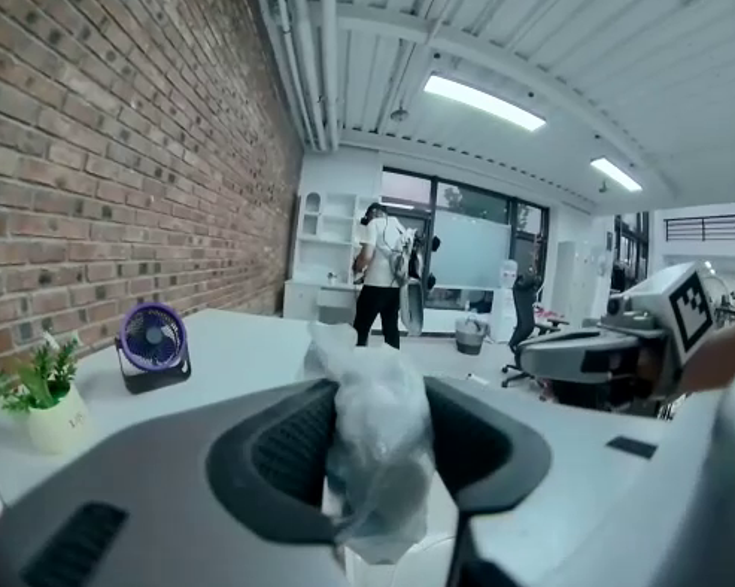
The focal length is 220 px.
The z-distance from the camera to the person located at (385, 271) is 1.75 m.
Of the pair the spot at (386, 262) and the spot at (433, 267), the one farther out is the spot at (433, 267).
The spot at (522, 377) is at a depth of 2.00 m.
The camera's distance to the spot at (482, 256) comes out to 3.54 m.
